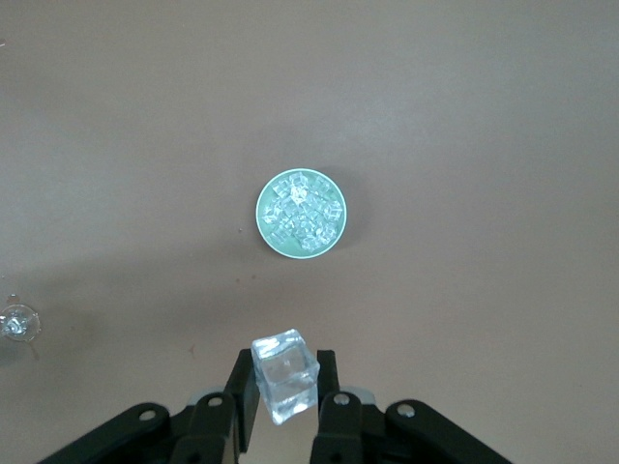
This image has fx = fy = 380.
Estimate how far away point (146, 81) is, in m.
0.579
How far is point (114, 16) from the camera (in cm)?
56.4
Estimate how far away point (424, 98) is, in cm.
57.6
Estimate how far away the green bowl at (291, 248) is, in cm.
57.4
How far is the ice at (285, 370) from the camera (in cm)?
14.2
